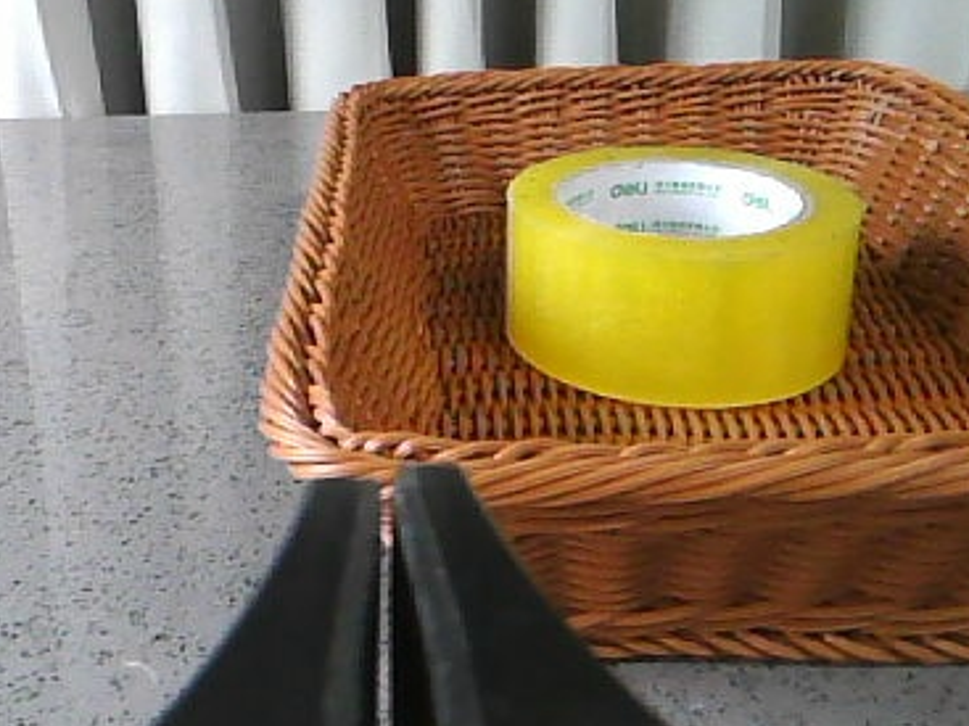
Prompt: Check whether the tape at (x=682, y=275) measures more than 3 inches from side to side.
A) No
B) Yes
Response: B

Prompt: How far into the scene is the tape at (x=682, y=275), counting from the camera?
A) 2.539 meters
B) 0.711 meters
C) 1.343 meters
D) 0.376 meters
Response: D

